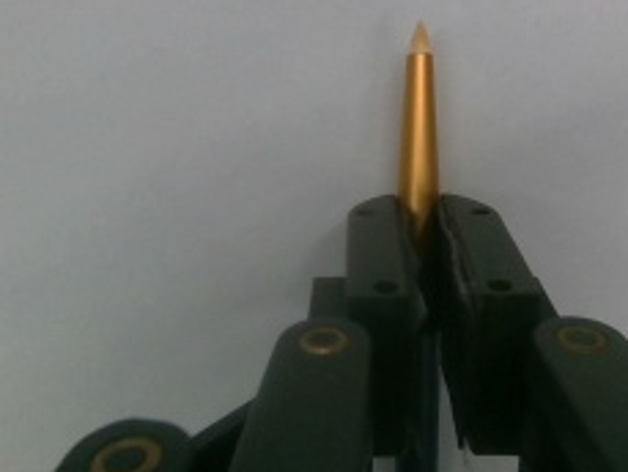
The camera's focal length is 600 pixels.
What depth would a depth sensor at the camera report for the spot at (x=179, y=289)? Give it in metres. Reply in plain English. Approximately 0.114 m.
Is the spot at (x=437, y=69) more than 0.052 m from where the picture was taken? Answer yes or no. yes
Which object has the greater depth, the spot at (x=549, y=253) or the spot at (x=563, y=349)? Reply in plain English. The farther one is the spot at (x=549, y=253).
